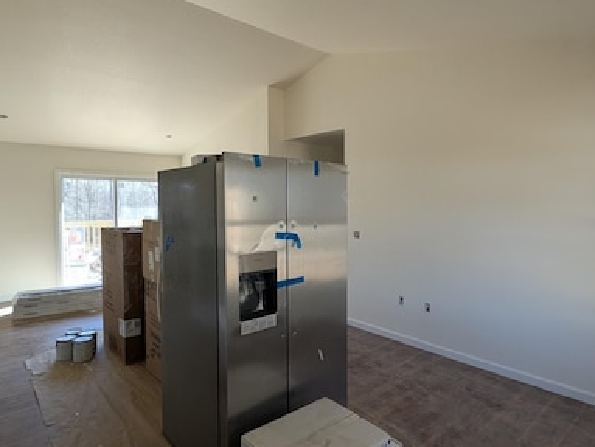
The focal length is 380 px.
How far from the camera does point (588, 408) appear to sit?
290cm

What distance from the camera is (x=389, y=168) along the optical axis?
166 inches

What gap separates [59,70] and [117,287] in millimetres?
2494

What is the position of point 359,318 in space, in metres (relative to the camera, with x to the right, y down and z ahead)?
(0.76, 1.16, 4.66)

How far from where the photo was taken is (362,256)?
4538mm

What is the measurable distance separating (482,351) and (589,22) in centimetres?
275

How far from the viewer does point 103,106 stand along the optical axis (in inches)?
201

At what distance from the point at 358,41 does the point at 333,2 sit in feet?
3.40

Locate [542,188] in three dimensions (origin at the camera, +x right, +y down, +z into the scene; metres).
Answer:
(2.02, -0.30, 3.13)

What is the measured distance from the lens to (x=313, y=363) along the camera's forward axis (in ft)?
7.60

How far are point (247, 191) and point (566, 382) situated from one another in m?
3.03

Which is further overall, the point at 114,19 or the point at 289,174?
the point at 114,19

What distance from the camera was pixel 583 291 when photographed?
298 centimetres

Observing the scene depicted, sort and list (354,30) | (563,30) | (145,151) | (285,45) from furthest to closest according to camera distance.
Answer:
(145,151)
(285,45)
(354,30)
(563,30)

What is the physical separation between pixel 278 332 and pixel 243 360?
0.26m

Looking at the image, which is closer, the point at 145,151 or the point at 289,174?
the point at 289,174

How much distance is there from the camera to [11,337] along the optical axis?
14.2 ft

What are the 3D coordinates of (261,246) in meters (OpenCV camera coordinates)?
(-0.19, 0.12, 2.01)

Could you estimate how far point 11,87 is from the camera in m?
4.38

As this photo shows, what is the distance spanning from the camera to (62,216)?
21.3ft

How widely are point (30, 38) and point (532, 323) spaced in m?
5.22

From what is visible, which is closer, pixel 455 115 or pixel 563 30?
pixel 563 30

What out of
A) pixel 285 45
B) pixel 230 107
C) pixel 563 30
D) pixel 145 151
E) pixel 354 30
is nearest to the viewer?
pixel 563 30
